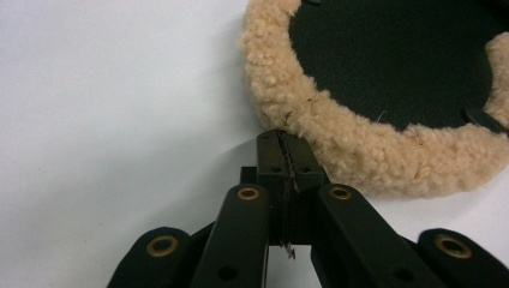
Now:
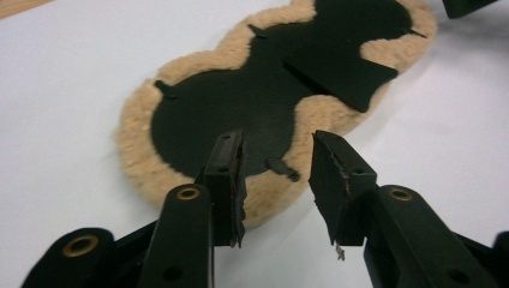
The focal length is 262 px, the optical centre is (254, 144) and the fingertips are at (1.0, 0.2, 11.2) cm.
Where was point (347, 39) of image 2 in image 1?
out of view
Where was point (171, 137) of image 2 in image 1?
[318, 56]
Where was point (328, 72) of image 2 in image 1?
out of view
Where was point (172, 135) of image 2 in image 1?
[319, 55]
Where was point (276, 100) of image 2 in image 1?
[455, 32]
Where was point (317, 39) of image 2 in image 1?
out of view
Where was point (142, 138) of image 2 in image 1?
[285, 50]
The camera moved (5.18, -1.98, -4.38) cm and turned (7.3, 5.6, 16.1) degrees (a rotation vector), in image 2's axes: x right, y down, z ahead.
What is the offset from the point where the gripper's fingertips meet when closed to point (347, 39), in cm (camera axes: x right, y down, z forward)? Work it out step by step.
Same point in image 1: out of view, so can't triangulate
Depth by eye ~ 21.3 cm
Right of the camera = (x - centre x) * depth / focal length = (347 - 254) * 21.3 / 262 = 7.6 cm
Down from the camera = (y - centre y) * depth / focal length = (39 - 144) * 21.3 / 262 = -8.5 cm
From the fingertips = (right, down, depth) - fingertips = (7.6, -8.5, 21.3) - (1.0, 0.2, 11.2) = (6.6, -8.7, 10.1) cm
Between the fingers? no
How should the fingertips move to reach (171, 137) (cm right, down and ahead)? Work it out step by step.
Same point in image 1: (318, 56)
Lens distortion: small
With the camera's turn undone = (318, 56) rotated by (-7.3, -5.6, -16.1) degrees = (269, 82)
Parallax in x = 269 - 171 = 98 px
Pixels from centre = 269 - 254 = 15 px
Depth = (focal length * move right - pixels from centre * move ahead) / parallax = (262 * 5.18 - 15 * (-4.38)) / 98 = (1357.16 - (-65.7)) / 98 = 1422.86 / 98 = 14.5 cm
Right of the camera = (x - centre x) * depth / focal length = (171 - 254) * 14.5 / 262 = -4.6 cm
Down from the camera = (y - centre y) * depth / focal length = (137 - 144) * 14.5 / 262 = -0.4 cm
From the fingertips = (right, down, depth) - fingertips = (-4.6, -0.4, 14.5) - (1.0, 0.2, 11.2) = (-5.6, -0.6, 3.3) cm
Between the fingers? no
